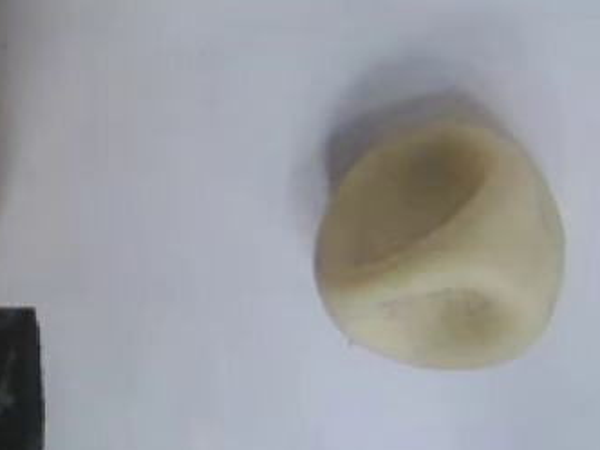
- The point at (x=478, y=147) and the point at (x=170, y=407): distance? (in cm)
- Approx. 11.9 centimeters
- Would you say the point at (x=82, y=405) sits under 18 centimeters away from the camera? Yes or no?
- No
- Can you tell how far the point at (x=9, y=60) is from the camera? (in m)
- Approx. 0.247 meters
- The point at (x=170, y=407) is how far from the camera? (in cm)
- Approx. 27.3 centimeters
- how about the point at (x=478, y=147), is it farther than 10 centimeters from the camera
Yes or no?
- Yes
